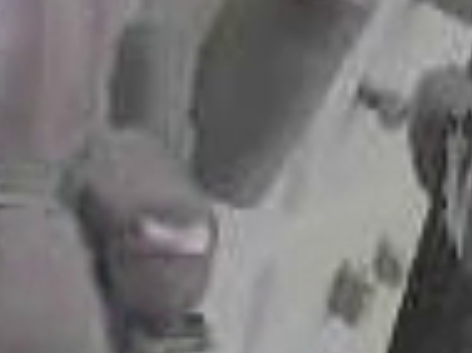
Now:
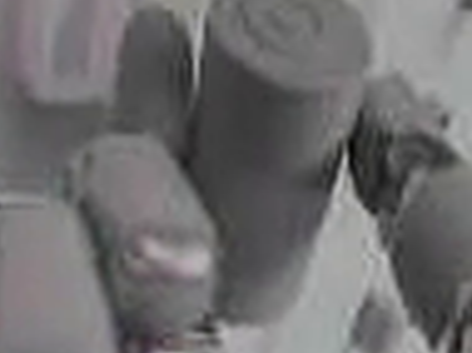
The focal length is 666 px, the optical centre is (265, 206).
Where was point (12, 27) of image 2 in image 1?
[23, 97]
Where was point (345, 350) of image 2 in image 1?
[324, 317]
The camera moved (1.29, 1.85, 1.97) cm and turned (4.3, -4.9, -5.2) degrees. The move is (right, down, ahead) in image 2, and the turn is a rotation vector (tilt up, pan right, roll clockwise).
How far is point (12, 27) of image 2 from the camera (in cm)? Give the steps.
In image 1: (23, 97)
Lens distortion: too large to triangulate
Depth by eye ≈ 13.0 cm
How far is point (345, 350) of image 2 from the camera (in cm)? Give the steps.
In image 1: (324, 317)
Lens distortion: too large to triangulate
Depth by eye ≈ 28.4 cm
